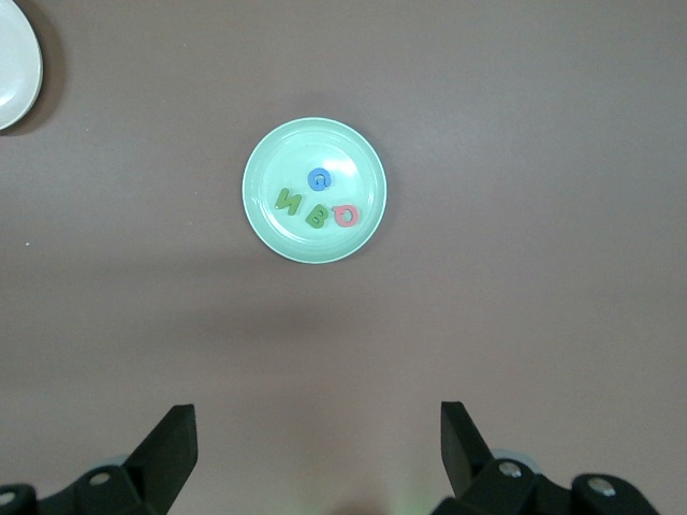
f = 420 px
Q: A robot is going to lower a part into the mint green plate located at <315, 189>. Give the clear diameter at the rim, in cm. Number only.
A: 19
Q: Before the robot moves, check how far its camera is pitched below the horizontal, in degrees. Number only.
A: 81
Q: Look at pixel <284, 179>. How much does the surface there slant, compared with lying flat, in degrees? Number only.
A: 1
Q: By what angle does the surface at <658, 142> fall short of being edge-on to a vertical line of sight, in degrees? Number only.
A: 90
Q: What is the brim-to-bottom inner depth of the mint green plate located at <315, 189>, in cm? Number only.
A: 2
